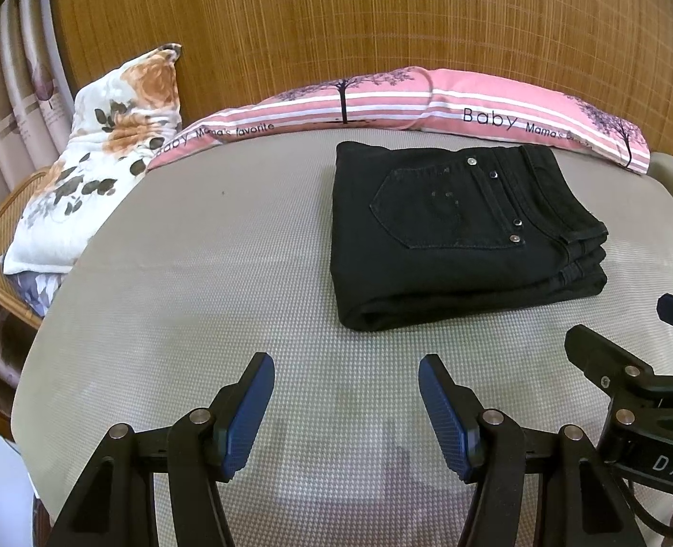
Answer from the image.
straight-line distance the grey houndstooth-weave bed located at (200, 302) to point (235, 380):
3.5 inches
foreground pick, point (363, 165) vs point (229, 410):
point (229, 410)
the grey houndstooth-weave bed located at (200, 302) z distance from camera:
10.0 inches
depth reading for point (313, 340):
8.5 inches
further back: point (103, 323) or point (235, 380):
point (103, 323)
